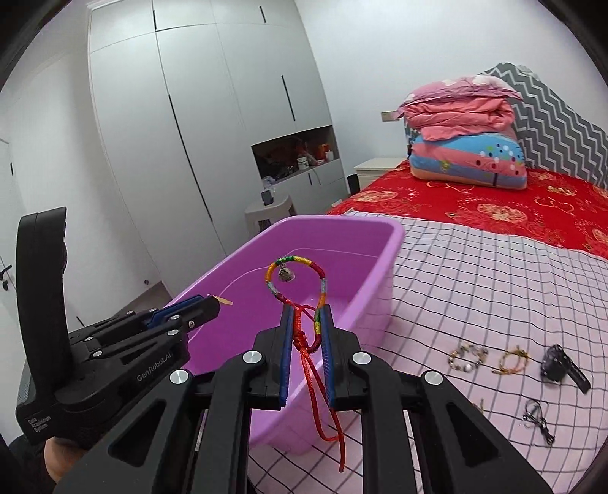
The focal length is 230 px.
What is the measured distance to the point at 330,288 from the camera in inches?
19.12

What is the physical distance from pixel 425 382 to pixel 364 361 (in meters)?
0.023

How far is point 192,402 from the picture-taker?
6.1cm

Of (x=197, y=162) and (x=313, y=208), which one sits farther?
(x=313, y=208)

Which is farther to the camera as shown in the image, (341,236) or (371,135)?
(371,135)

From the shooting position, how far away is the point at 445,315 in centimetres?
37.8

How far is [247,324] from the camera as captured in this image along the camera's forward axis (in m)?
0.408

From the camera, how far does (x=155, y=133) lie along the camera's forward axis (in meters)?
1.117

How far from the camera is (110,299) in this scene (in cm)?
156.5

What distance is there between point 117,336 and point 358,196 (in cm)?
106.4

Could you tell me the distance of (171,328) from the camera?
12.7 cm

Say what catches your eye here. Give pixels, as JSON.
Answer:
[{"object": "rainbow-thread bracelet", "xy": [296, 266]}]

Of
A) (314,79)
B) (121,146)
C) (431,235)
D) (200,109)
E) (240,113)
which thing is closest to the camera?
(431,235)

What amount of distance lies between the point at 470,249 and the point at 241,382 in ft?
2.126

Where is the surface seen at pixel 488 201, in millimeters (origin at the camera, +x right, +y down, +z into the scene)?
(765, -241, 732)

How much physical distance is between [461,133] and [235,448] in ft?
4.027

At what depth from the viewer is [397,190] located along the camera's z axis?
3.332ft

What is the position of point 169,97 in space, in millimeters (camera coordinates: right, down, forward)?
(-911, -1078, 1081)
